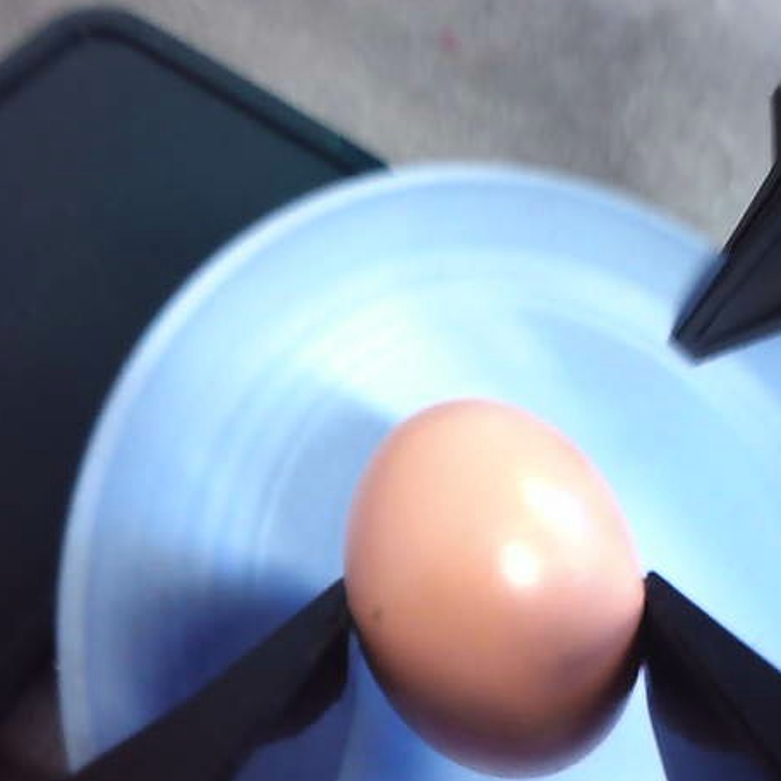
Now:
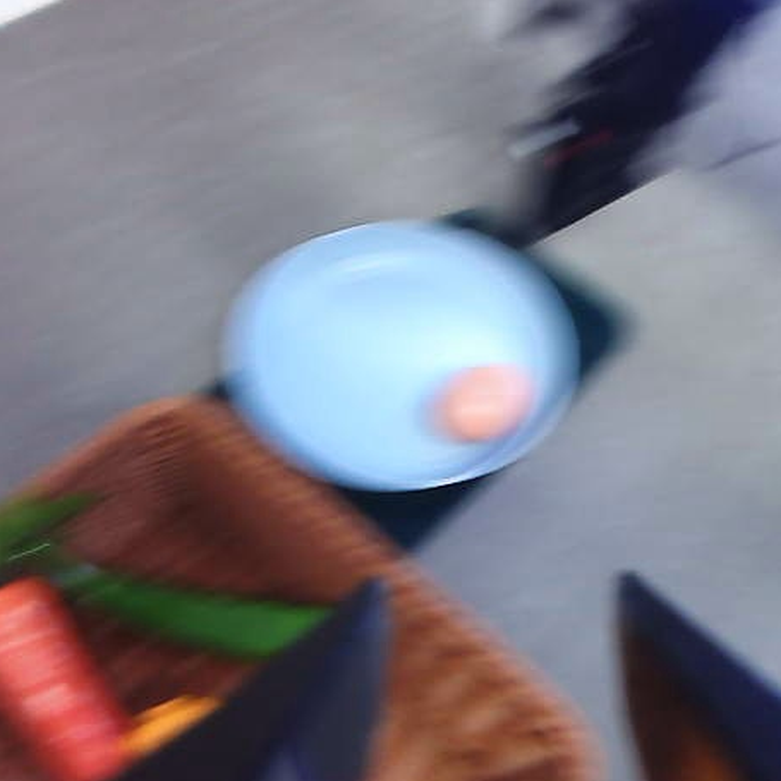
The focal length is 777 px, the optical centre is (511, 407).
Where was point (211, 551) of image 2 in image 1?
out of view
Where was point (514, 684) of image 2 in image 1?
out of view
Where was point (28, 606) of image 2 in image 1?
out of view
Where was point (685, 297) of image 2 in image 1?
[475, 129]
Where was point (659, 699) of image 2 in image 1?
on the gripper
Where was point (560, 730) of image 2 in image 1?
out of view
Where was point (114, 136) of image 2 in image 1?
out of view
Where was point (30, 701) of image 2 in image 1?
out of view
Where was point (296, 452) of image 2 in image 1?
out of view
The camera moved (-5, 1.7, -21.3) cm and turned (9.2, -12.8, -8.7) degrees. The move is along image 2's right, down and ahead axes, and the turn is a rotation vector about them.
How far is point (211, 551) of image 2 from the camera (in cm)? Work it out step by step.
In image 1: out of view, so can't triangulate
Depth by eye ~ 43.0 cm
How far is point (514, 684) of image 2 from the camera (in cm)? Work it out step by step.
In image 1: out of view, so can't triangulate
Depth by eye ~ 36.0 cm
